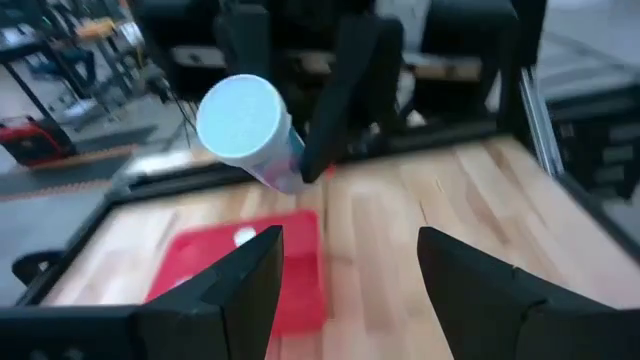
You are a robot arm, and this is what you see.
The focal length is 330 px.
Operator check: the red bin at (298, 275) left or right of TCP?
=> left
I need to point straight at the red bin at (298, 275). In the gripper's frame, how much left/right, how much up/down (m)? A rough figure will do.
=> left 0.04 m, then down 0.18 m
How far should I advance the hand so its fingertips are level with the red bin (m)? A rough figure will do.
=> 0.23 m
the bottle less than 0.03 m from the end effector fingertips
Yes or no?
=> no
